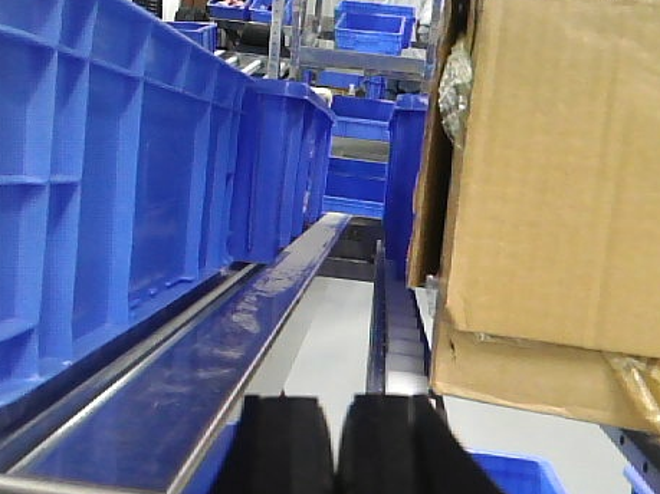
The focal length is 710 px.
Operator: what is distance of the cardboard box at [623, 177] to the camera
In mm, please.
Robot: 315 millimeters
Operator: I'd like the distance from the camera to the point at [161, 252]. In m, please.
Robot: 0.440 meters
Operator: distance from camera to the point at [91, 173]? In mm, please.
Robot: 315 millimeters
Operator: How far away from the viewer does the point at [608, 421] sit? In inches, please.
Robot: 13.2 inches
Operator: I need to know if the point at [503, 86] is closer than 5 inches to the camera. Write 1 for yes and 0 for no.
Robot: 0
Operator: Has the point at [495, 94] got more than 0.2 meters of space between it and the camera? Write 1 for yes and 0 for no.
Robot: 1
